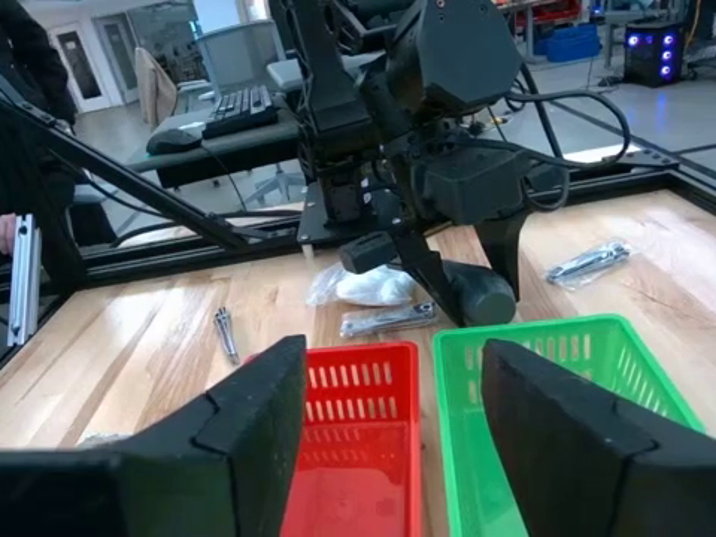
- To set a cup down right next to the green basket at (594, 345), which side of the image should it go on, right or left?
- right
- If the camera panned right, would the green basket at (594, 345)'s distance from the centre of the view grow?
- no
